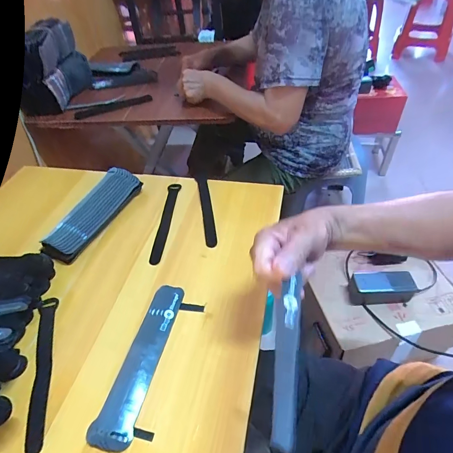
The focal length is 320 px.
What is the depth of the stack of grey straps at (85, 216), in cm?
57.0
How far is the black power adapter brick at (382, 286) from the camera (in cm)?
72.5
